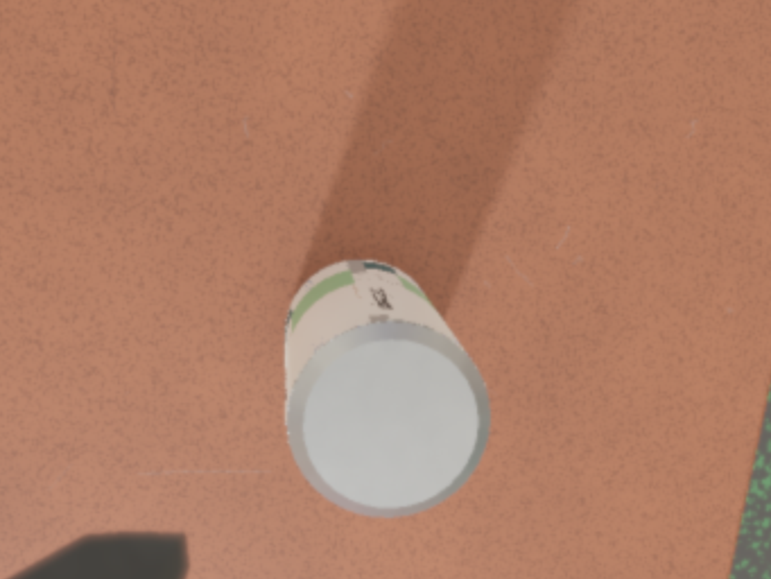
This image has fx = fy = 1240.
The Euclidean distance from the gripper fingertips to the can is 9 in.
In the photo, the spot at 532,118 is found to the left of the gripper.
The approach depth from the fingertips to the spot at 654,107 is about 14 in.
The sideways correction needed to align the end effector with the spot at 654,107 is 1 in right.
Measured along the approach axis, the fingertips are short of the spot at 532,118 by 14 in.
